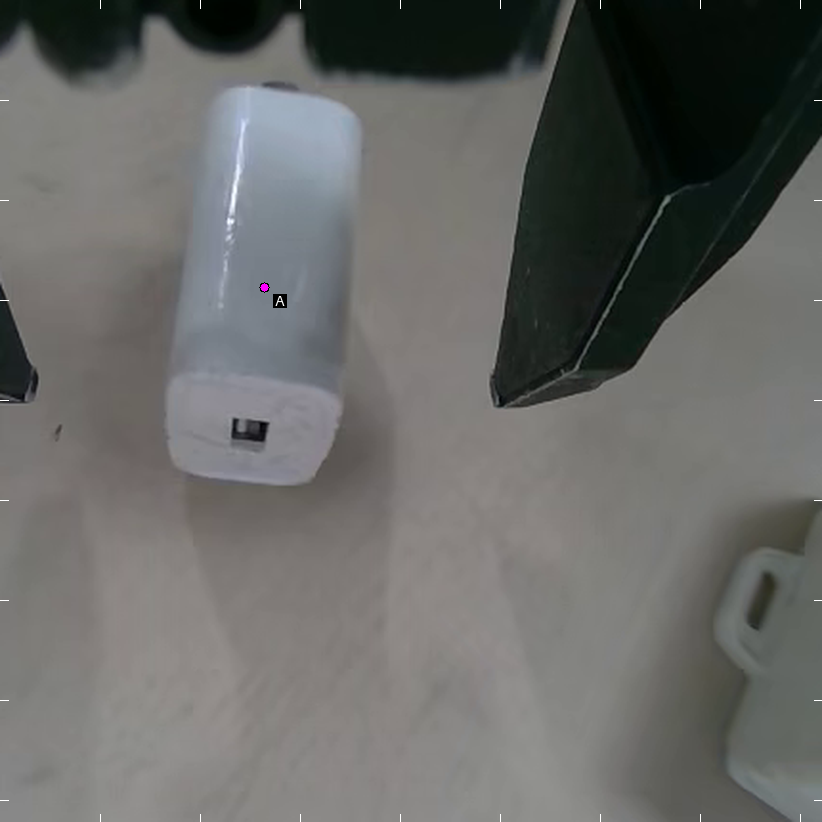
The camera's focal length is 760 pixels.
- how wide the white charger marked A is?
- approx. 0.8 inches
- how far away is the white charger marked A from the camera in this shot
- approx. 3.5 inches
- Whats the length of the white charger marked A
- approx. 2.1 inches
